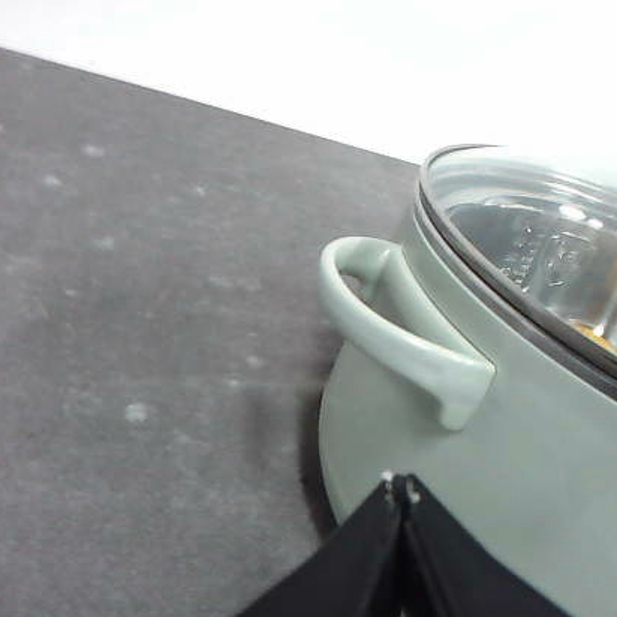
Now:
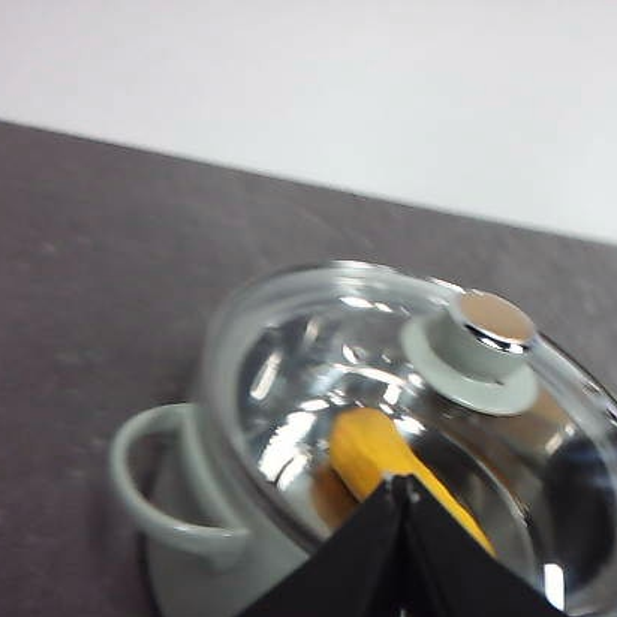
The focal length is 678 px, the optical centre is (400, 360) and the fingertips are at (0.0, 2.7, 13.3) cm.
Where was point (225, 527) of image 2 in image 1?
[465, 355]
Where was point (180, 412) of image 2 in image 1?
[388, 248]
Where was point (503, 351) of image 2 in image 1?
out of view
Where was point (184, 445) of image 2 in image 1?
[397, 280]
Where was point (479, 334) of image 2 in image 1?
out of view
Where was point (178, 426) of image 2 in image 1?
[388, 261]
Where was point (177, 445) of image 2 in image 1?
[389, 279]
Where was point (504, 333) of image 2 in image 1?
out of view
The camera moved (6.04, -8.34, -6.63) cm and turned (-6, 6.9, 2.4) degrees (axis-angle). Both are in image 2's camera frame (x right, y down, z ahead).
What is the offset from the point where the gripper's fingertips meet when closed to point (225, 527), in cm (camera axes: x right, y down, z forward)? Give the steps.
Match in image 1: (465, 355)
Lens distortion: small
With the camera's turn undone = (465, 355) rotated by (6, -6.9, -2.4) degrees = (381, 283)
Shift in y = 283 - 527 = -244 px
Pixels from centre = 283 - 360 = -77 px
Depth = (focal length * move down - pixels from centre * move ahead) / shift = (678 * (-8.34) - (-77) * (-6.63)) / (-244) = (-5654.52 - 510.51) / (-244) = -6165.03 / (-244) = 25.3 cm
Right of the camera = (x - centre x) * depth / focal length = (225 - 400) * 25.3 / 678 = -6.5 cm
Down from the camera = (y - centre y) * depth / focal length = (527 - 360) * 25.3 / 678 = 6.2 cm
Offset = (right, down, depth) - fingertips = (-6.5, 6.2, 25.3) - (0.0, 2.7, 13.3) = (-6.5, 3.5, 12.0) cm
Between the fingers? no
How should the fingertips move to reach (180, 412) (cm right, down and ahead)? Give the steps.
Match in image 1: (388, 248)
Lens distortion: small
With the camera's turn undone = (388, 248) rotated by (6, -6.9, -2.4) degrees = (298, 174)
Shift in y = 174 - 412 = -238 px
Pixels from centre = 174 - 360 = -186 px
Depth = (focal length * move down - pixels from centre * move ahead) / shift = (678 * (-8.34) - (-186) * (-6.63)) / (-238) = (-5654.52 - 1233.18) / (-238) = -6887.7 / (-238) = 28.9 cm
Right of the camera = (x - centre x) * depth / focal length = (180 - 400) * 28.9 / 678 = -9.4 cm
Down from the camera = (y - centre y) * depth / focal length = (412 - 360) * 28.9 / 678 = 2.2 cm
Offset = (right, down, depth) - fingertips = (-9.4, 2.2, 28.9) - (0.0, 2.7, 13.3) = (-9.4, -0.5, 15.6) cm
Between the fingers? no
